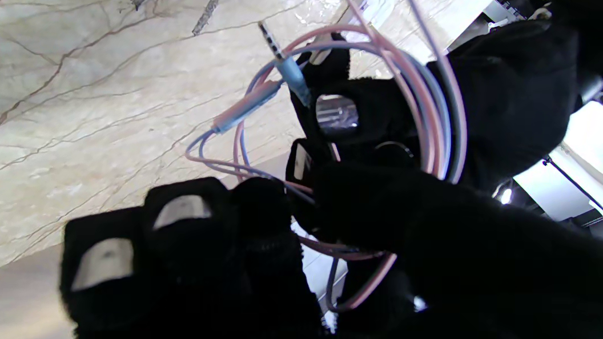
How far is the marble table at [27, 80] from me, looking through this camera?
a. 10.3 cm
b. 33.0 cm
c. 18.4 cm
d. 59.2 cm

c

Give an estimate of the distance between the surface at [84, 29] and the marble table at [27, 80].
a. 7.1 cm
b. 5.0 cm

b

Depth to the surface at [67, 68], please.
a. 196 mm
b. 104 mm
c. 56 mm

a

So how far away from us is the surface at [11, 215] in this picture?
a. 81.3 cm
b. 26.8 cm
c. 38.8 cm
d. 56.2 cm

b

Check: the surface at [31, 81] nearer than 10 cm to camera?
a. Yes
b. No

b

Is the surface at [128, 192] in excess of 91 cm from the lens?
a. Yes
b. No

b

